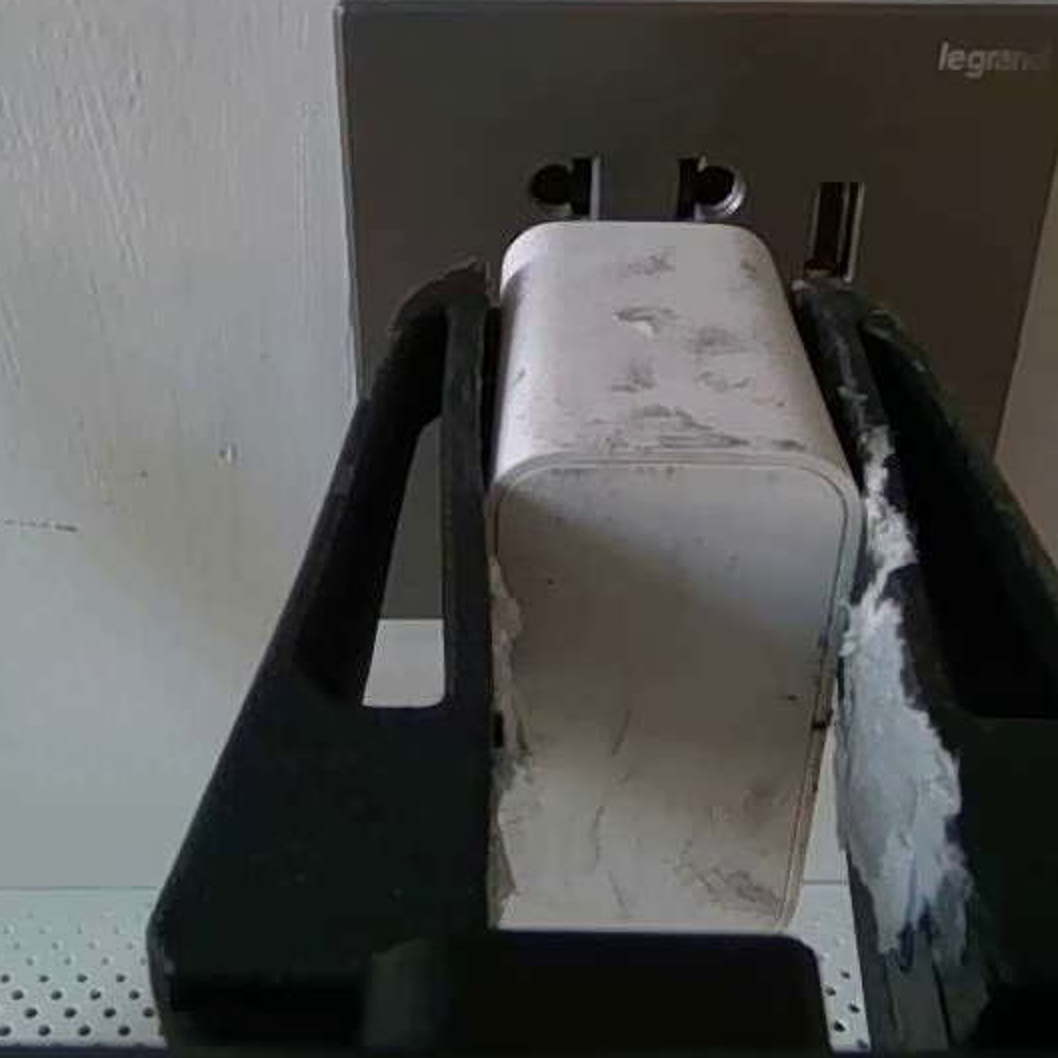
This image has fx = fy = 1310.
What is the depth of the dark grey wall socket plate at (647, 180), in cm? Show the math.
Physical size ≈ 8.5 cm
Edge pixels: (344, 147), (1042, 223)
Size in pixels = √((1042 − 344)² + (223 − 147)²) = 702 px
Distance = focal length × physical size / size in pixels = 1310 × 8.5 / 702 = 15.9 cm
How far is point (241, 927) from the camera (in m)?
0.06
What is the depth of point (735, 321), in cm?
10.4
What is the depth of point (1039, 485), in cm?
18.3
